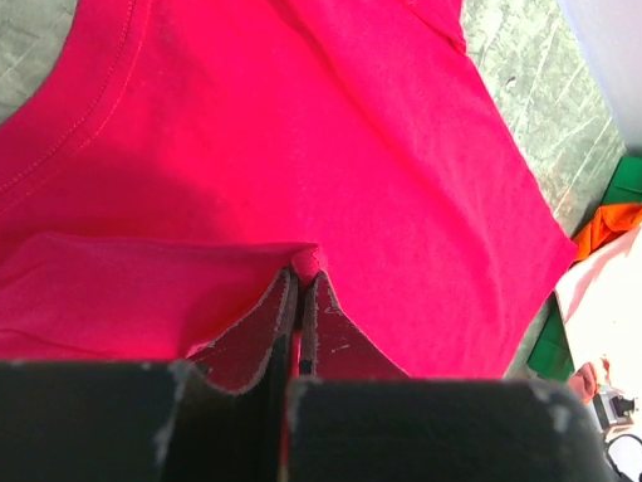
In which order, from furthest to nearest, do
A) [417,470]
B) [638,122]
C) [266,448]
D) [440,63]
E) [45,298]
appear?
[638,122] > [440,63] > [45,298] > [266,448] > [417,470]

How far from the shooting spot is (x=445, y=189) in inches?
15.56

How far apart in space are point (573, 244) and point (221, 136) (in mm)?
569

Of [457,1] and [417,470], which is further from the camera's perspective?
[457,1]

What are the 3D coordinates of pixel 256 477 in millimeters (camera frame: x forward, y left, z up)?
(65, 8, -31)

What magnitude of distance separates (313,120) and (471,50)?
0.17 m

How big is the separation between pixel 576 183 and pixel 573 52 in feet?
0.61

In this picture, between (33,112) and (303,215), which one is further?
(303,215)

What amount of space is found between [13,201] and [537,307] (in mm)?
635

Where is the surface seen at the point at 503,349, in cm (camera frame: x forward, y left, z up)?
(63.7, -23.6, -13.9)

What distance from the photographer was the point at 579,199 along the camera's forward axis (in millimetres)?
653

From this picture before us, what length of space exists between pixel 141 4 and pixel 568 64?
1.472 ft

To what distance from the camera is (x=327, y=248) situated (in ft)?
1.12

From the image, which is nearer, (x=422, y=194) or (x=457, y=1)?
(x=457, y=1)

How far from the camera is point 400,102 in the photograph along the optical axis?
32.3 centimetres

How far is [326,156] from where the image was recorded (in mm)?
309

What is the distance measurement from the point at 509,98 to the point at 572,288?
33.9cm

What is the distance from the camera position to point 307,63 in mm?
273

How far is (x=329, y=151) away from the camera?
1.017ft

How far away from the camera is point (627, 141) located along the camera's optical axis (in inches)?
27.49

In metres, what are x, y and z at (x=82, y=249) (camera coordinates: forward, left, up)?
(0.219, 0.106, -0.004)

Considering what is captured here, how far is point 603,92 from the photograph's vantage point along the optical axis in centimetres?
58.0

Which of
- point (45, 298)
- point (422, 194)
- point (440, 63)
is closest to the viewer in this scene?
point (45, 298)
